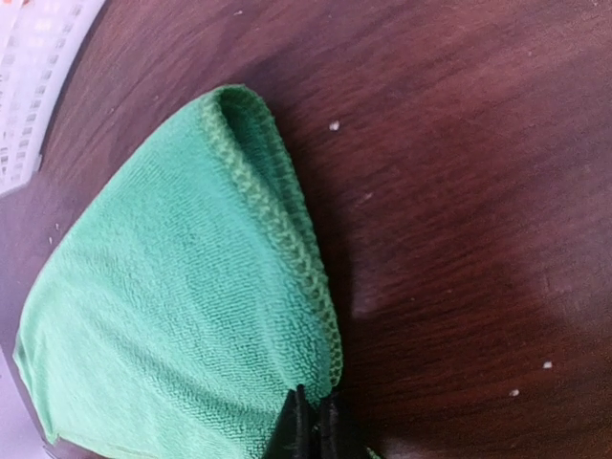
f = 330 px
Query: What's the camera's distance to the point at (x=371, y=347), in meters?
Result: around 0.081 m
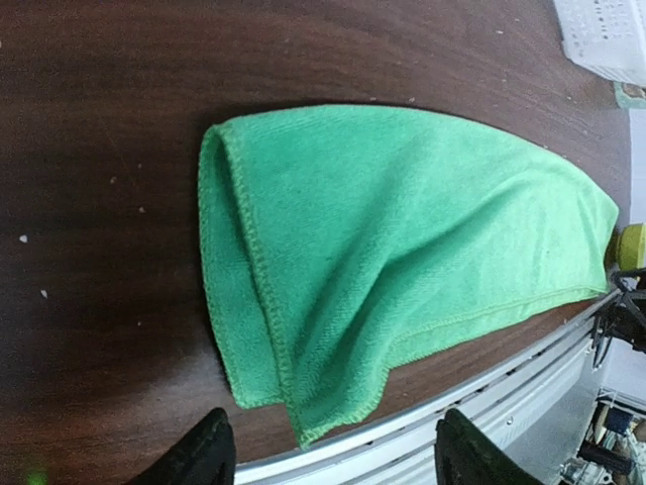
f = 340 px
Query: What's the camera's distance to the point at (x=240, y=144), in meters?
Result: around 0.122 m
